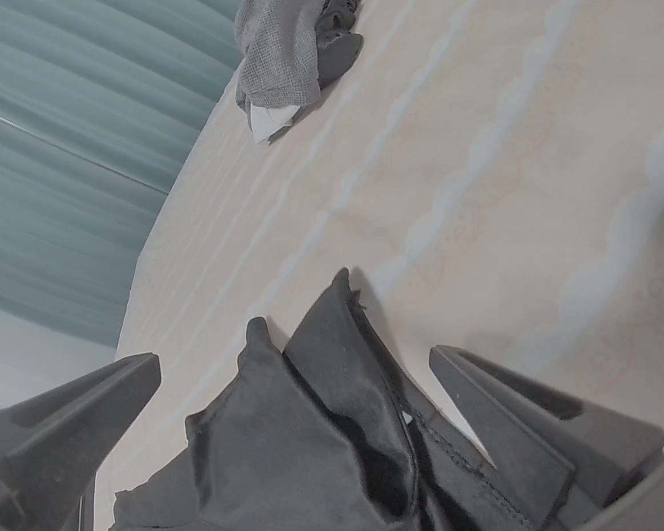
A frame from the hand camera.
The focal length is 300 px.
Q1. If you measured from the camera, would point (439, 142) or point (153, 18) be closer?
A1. Looks like point (439, 142).

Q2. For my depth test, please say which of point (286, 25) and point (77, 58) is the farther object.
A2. Point (77, 58).

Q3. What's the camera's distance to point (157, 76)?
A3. It's about 111.6 cm away.

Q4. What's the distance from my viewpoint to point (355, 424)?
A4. It's 13.5 cm away.

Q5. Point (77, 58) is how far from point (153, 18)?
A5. Roughly 44.6 cm.

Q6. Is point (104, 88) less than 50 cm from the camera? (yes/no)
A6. No.

